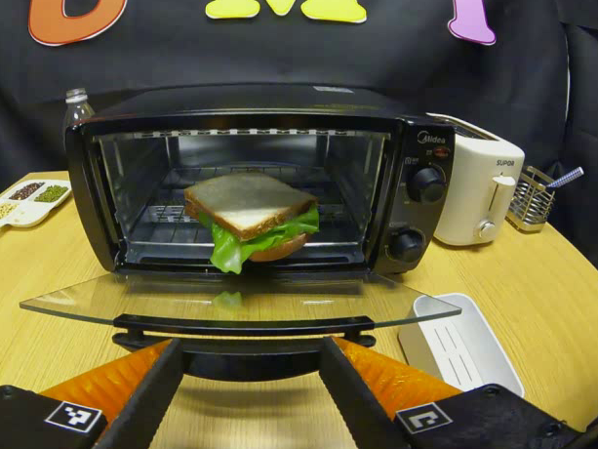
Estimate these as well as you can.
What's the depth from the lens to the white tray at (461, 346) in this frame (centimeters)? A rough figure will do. 23 cm
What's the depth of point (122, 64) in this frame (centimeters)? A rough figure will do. 46 cm
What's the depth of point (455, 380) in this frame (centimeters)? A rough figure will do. 21 cm
